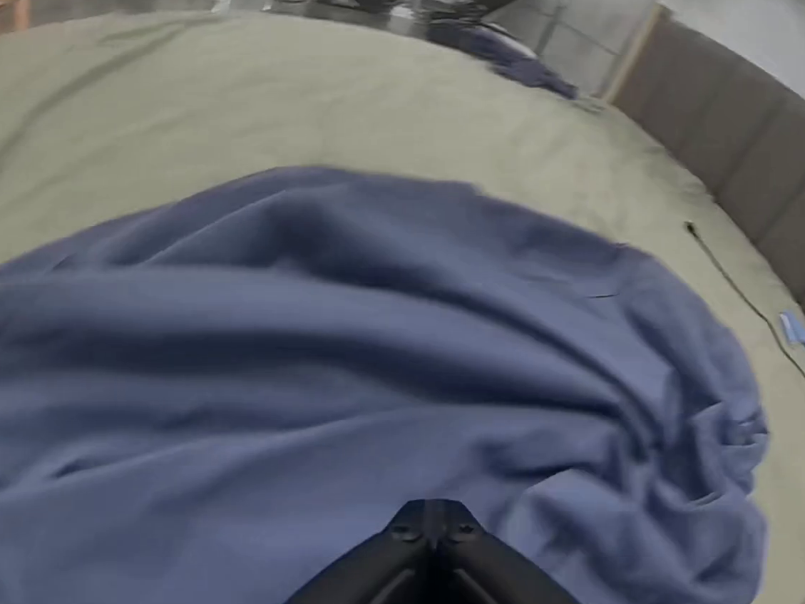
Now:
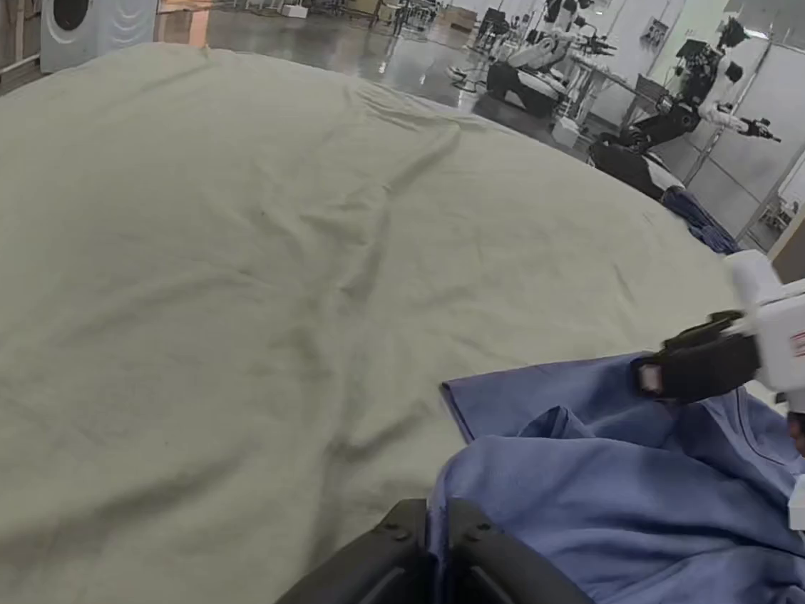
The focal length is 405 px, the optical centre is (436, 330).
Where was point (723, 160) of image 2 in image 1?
[574, 21]
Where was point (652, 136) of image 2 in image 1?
[486, 5]
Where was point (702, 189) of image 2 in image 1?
[555, 53]
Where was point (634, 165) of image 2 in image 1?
[470, 36]
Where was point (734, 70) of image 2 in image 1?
out of view
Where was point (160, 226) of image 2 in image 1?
out of view
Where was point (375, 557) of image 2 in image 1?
on the gripper
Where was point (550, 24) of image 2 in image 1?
out of view
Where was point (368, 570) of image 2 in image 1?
on the gripper
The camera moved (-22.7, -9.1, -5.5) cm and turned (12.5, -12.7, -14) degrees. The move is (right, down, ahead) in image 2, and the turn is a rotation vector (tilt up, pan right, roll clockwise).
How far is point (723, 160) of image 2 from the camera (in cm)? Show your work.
In image 1: (574, 21)
Lens distortion: too large to triangulate
Depth: about 258.8 cm
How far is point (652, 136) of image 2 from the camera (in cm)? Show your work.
In image 1: (486, 5)
Lens distortion: too large to triangulate
Depth: about 221.6 cm
